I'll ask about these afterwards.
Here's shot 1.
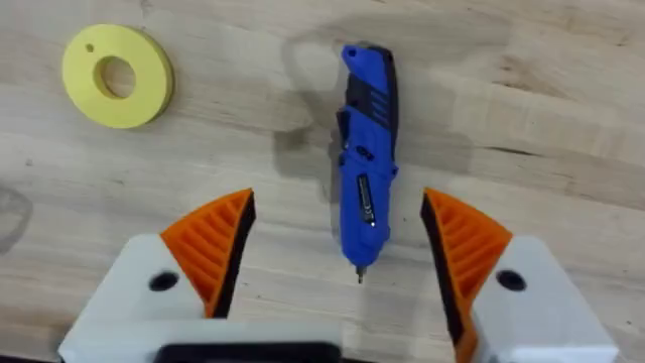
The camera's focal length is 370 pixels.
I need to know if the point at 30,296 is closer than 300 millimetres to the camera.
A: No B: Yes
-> A: No
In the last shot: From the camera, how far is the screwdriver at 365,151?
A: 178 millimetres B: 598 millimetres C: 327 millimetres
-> C: 327 millimetres
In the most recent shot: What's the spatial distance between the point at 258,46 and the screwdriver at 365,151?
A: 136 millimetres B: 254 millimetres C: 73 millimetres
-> A: 136 millimetres
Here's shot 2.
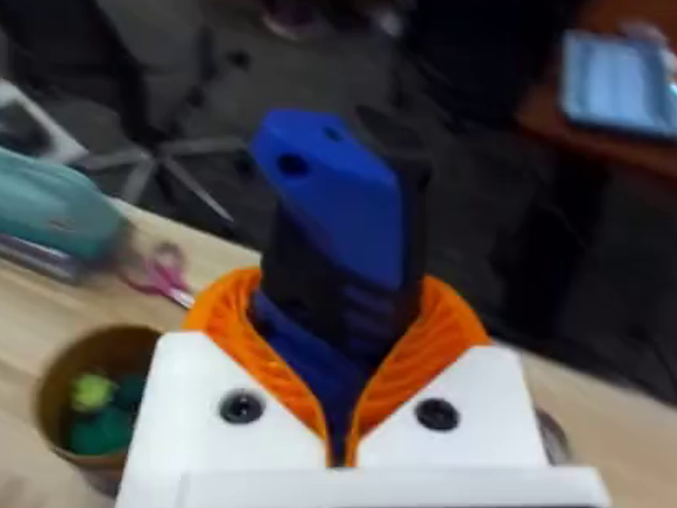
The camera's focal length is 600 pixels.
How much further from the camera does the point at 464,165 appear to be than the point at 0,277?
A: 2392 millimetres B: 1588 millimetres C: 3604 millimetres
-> B: 1588 millimetres
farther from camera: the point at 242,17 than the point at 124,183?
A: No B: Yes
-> B: Yes
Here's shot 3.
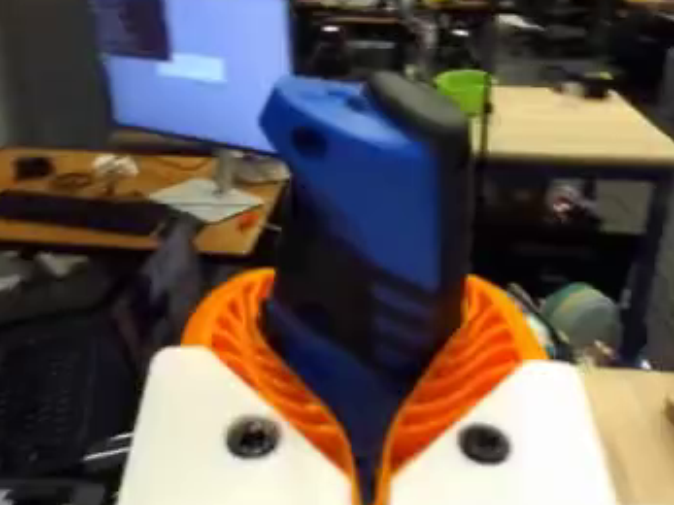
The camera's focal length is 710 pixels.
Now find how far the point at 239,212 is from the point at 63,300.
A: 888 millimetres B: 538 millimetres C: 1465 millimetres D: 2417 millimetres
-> C: 1465 millimetres
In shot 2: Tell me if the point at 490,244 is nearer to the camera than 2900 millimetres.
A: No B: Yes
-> B: Yes
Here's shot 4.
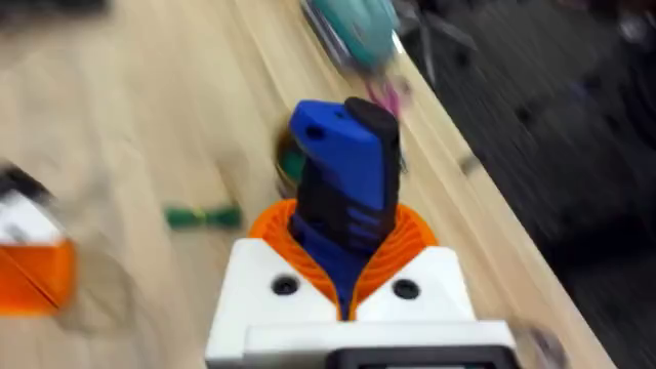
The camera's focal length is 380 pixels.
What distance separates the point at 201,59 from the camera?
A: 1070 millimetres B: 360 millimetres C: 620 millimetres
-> C: 620 millimetres
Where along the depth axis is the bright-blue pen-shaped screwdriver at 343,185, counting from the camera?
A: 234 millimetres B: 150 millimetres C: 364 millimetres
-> B: 150 millimetres
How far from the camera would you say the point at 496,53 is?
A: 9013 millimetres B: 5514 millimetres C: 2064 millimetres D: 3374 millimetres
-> C: 2064 millimetres
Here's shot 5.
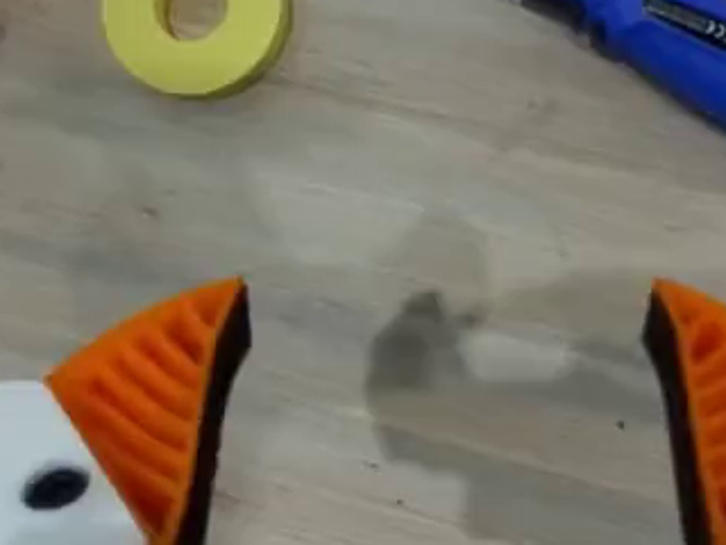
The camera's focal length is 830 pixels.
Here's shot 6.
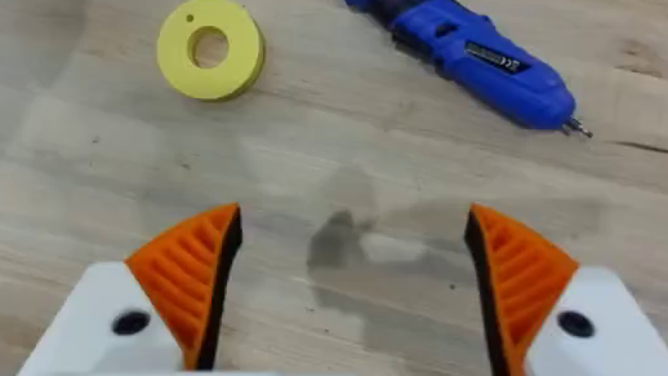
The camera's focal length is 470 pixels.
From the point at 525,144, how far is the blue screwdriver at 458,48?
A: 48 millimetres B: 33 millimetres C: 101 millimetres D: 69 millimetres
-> C: 101 millimetres
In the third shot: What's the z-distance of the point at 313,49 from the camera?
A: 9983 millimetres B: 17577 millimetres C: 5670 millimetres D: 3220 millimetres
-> D: 3220 millimetres
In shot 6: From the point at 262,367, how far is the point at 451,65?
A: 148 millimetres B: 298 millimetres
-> B: 298 millimetres
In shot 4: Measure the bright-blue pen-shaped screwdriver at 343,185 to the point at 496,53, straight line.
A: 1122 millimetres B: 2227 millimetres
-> B: 2227 millimetres
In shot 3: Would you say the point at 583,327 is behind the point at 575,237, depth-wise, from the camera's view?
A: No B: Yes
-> A: No
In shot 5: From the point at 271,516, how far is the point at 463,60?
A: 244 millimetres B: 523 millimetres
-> A: 244 millimetres
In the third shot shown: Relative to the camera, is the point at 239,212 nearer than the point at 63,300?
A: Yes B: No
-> A: Yes
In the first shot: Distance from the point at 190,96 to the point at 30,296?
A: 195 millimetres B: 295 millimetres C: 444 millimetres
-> B: 295 millimetres
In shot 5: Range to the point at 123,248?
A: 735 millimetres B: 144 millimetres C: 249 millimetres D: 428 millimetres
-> D: 428 millimetres
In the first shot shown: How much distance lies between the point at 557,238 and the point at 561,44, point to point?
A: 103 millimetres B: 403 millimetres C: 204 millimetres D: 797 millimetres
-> C: 204 millimetres
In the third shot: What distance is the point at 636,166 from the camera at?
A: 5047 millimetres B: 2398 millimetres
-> B: 2398 millimetres
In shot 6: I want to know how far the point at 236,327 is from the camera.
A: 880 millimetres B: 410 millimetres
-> B: 410 millimetres
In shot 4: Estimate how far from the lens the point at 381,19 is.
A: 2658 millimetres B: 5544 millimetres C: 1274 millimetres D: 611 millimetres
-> D: 611 millimetres
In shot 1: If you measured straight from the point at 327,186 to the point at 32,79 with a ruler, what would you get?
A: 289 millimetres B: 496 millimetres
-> A: 289 millimetres
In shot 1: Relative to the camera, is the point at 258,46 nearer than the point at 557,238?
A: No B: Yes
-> B: Yes
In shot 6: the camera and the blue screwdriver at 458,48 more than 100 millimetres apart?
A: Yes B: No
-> A: Yes
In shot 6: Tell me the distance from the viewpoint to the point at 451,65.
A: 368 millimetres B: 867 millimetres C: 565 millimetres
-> A: 368 millimetres
